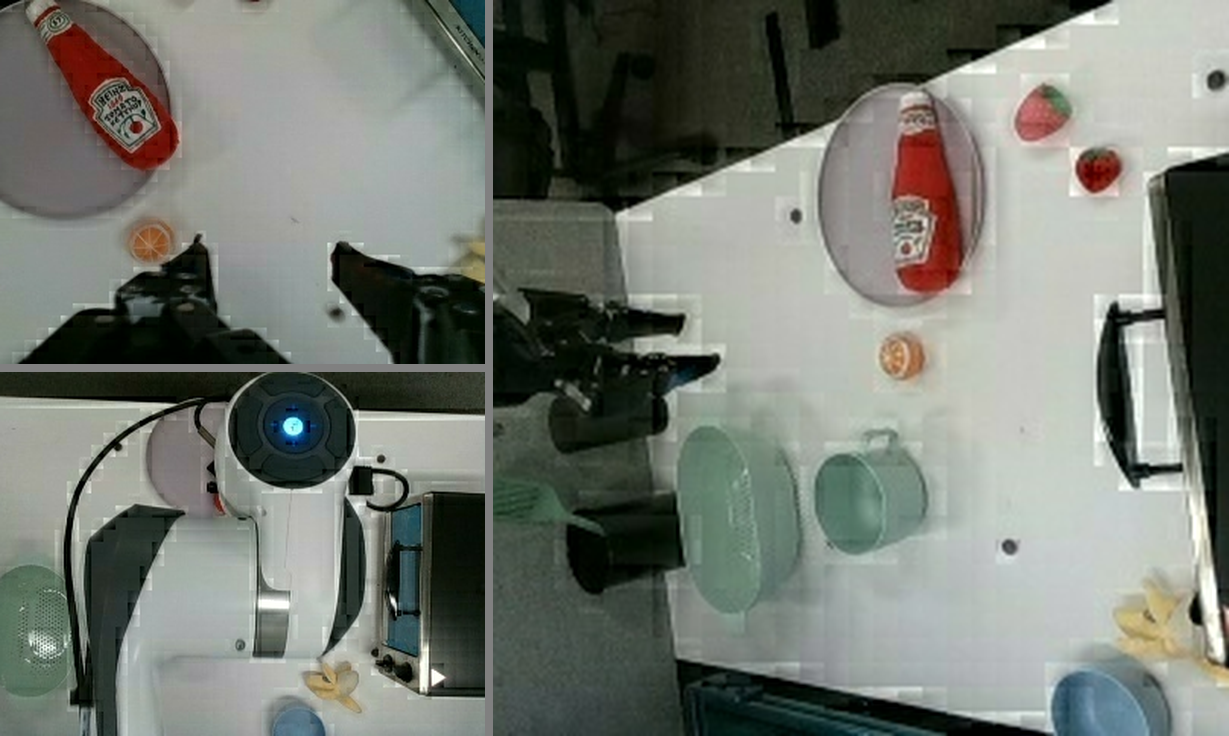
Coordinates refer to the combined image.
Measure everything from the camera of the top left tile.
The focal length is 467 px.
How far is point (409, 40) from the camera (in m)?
0.560
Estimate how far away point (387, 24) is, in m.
0.560
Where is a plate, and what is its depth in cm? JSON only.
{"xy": [14, 143], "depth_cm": 51.8}
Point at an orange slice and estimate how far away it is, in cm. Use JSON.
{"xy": [150, 242], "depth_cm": 54.4}
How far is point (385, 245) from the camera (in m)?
0.551
